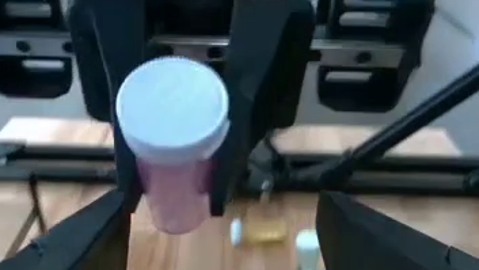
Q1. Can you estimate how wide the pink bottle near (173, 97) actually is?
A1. The pink bottle near (173, 97) has a width of 2.3 cm.

